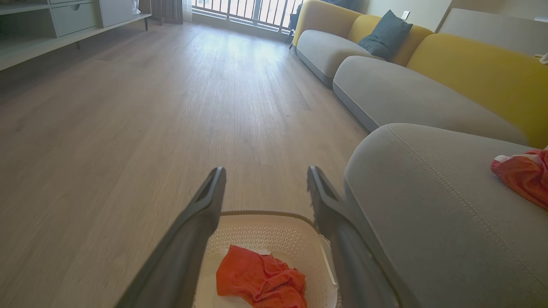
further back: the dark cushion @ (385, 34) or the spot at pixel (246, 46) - the spot at pixel (246, 46)
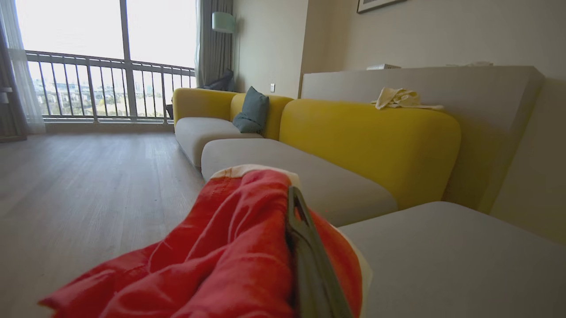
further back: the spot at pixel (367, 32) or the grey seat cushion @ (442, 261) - the spot at pixel (367, 32)
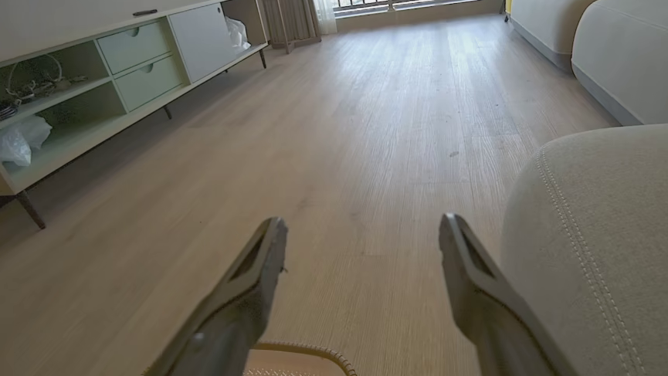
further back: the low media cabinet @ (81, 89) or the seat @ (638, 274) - the low media cabinet
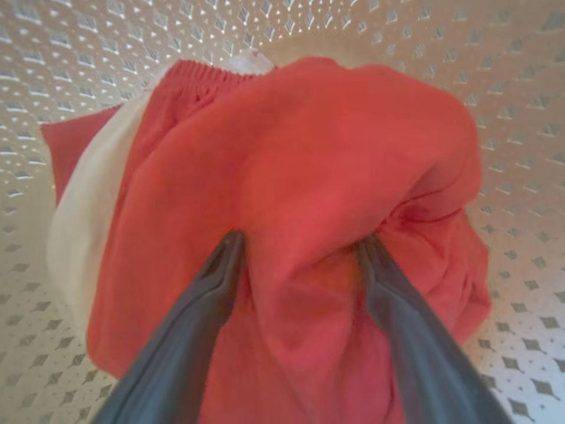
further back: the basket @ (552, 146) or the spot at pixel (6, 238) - the spot at pixel (6, 238)
